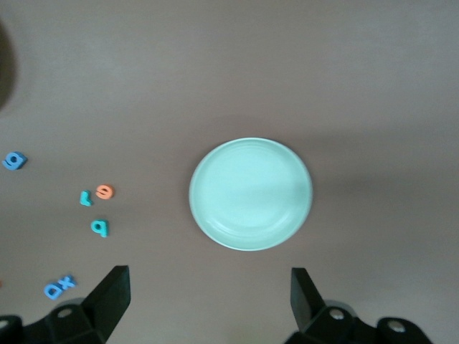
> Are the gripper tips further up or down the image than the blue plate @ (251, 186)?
In the image, the gripper tips appear further down.
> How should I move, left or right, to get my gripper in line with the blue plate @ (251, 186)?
Right, no doubt.
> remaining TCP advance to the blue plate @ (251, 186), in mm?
313 mm or so.
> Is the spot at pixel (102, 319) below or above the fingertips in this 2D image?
In the 2D image, the spot at pixel (102, 319) is below the fingertips.
